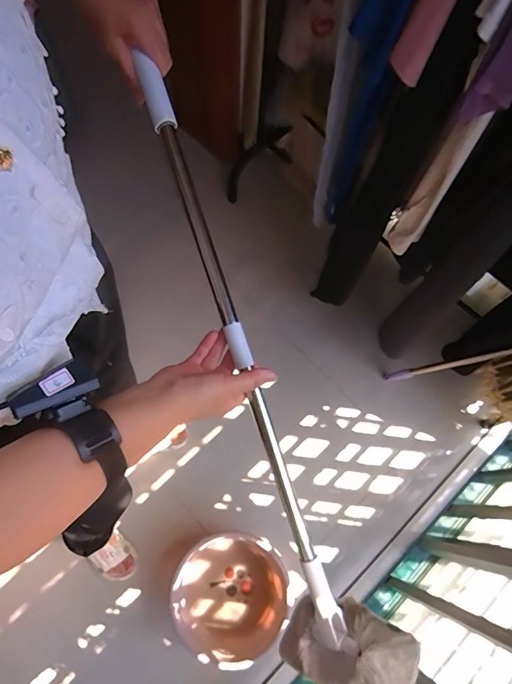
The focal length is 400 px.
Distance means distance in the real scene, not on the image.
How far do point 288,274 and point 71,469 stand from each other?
126.6cm

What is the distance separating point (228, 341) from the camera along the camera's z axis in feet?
1.529

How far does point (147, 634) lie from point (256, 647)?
0.292 meters

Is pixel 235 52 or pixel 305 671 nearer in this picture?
pixel 305 671

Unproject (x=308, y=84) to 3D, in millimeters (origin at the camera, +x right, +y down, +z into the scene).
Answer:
(143, -702, 1177)

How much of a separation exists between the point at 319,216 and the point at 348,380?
1.876 ft

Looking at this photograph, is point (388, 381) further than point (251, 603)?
Yes

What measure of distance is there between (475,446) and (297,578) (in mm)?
716

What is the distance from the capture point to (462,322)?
1.256 meters

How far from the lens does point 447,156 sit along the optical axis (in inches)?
29.95

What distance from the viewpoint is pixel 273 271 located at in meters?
1.503

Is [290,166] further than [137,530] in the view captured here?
Yes

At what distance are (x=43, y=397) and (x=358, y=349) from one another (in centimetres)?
122.8

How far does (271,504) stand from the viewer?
3.695 ft

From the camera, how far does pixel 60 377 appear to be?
320 mm

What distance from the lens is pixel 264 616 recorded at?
97.9 centimetres

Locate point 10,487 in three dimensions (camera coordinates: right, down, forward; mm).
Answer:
(-170, 101, 263)

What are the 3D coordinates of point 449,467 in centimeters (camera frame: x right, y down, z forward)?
(65.5, 43.3, 136.2)

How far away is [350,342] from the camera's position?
4.716ft

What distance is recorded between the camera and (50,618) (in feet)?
3.248

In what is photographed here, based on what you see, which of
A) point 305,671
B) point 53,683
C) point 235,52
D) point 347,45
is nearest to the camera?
point 305,671

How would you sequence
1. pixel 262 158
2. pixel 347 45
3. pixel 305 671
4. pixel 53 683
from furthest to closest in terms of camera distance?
pixel 262 158 > pixel 53 683 > pixel 347 45 > pixel 305 671

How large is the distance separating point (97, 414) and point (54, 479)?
0.059 m
